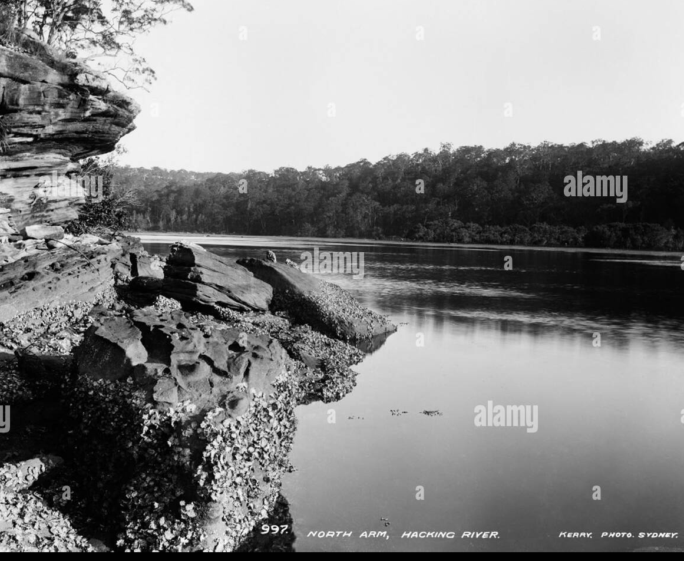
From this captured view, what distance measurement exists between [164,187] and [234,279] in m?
20.7

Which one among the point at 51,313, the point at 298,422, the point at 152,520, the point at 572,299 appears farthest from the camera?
the point at 572,299

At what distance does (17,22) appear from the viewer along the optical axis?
19.9m

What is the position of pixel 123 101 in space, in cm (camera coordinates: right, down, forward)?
(-716, -585, 1962)

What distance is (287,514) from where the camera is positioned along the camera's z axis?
8578 millimetres

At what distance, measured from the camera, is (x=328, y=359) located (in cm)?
1648

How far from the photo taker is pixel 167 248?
38.3 meters

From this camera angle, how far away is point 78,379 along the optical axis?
915 cm

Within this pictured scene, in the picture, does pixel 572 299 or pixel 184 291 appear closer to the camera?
pixel 184 291

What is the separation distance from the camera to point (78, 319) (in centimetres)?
1501

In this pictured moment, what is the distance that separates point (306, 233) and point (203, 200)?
11.5 m

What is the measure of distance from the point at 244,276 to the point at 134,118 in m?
6.62

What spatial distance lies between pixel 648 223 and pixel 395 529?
50584mm

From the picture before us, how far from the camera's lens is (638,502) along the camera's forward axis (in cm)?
938

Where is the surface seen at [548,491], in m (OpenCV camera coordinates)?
(3.33, 3.41, 9.69)

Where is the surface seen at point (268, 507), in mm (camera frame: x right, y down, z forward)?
(-1047, 3225, 8444)

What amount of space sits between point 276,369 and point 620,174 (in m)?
52.0

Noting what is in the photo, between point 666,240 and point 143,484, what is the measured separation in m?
52.2

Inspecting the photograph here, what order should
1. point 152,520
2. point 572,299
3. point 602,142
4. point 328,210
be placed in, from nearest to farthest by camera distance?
1. point 152,520
2. point 572,299
3. point 328,210
4. point 602,142

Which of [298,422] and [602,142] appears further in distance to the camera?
[602,142]

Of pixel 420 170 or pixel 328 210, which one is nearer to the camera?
pixel 328 210

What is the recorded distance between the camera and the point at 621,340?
22.1 meters

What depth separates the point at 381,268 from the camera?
151ft
